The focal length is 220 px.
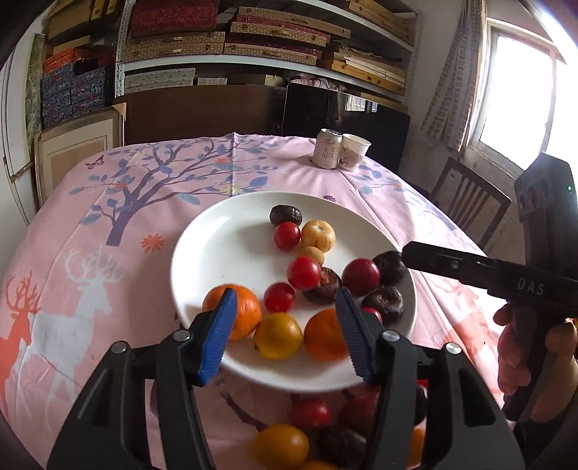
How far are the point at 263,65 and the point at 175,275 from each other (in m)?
1.334

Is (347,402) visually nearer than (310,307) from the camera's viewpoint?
Yes

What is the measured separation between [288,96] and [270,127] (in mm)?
205

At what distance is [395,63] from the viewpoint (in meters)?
1.171

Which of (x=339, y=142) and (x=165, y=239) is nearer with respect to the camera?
(x=165, y=239)

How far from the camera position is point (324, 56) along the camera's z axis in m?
1.037

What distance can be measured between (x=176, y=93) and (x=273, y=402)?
125.2cm

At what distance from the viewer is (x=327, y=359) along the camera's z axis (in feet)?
0.498

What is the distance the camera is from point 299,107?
105.6 centimetres

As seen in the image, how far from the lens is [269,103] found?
104.9cm

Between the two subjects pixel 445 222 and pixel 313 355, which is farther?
pixel 445 222

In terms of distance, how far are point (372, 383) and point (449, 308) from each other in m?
0.261

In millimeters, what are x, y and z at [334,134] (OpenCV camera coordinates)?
(116, -245, 479)

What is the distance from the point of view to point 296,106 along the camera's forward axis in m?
1.046

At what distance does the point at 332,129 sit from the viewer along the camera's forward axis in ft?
3.895

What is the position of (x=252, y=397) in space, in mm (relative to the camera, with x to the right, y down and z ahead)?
(-26, 125, 140)

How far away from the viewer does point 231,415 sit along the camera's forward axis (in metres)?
0.125

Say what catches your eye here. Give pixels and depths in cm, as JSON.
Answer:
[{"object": "paper cup", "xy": [353, 152], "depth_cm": 49.7}, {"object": "wooden chair", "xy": [466, 203], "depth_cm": 71.0}, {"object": "white plate", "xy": [202, 253], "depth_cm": 22.3}, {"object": "drink can", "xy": [326, 148], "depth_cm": 48.8}]
